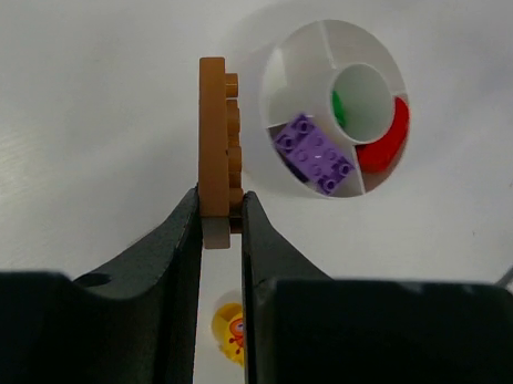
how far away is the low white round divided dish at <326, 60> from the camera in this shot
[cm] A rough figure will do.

35 centimetres from the camera.

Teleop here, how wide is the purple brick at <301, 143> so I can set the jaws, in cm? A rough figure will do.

Around 4 centimetres across.

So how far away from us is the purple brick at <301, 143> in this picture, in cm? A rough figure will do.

Approximately 32 centimetres.

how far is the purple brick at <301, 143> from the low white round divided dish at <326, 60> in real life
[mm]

About 77 millimetres, straight-line.

